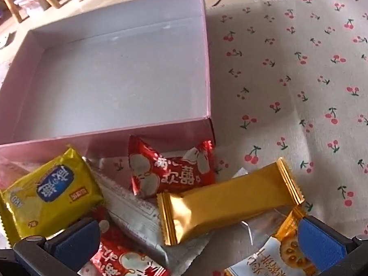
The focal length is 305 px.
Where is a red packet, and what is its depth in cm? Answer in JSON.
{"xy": [174, 171], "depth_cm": 23.7}
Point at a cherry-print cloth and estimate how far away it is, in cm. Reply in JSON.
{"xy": [362, 94], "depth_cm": 27.2}
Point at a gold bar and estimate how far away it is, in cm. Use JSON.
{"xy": [227, 204], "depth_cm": 21.9}
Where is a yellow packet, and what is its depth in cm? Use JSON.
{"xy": [48, 195], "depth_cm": 21.1}
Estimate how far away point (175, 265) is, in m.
0.209
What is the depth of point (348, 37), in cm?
31.1
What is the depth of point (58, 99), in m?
0.338
